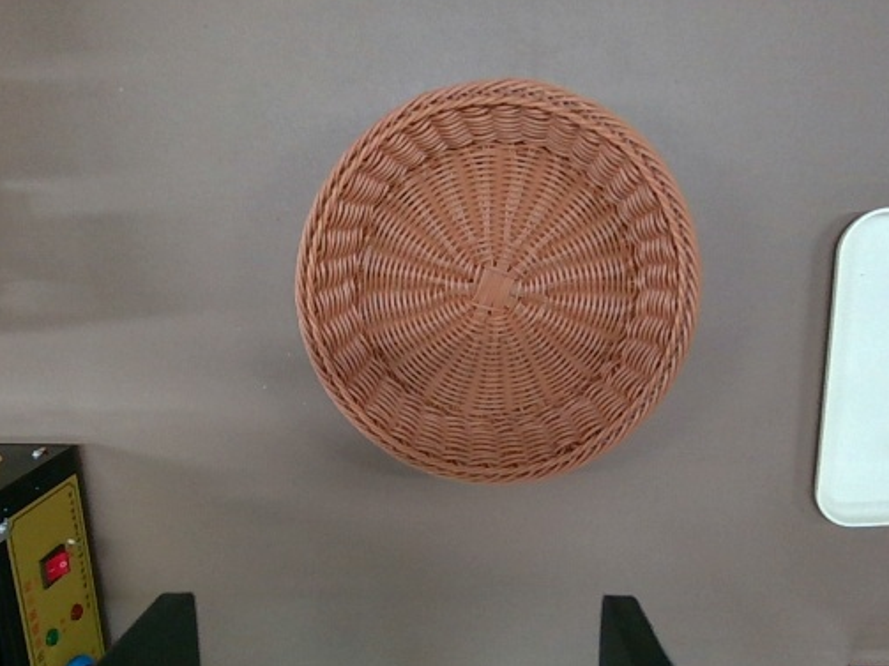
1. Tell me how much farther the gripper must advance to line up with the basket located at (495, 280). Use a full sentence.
To be level with the basket located at (495, 280), the gripper must still advance 15.4 inches.
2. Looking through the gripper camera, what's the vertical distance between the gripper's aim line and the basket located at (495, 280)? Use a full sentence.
In the tool frame, the basket located at (495, 280)'s up/down displacement from the approach line is 2.8 inches up.
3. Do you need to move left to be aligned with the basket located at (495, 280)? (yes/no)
No
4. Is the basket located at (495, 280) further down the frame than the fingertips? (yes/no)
No.
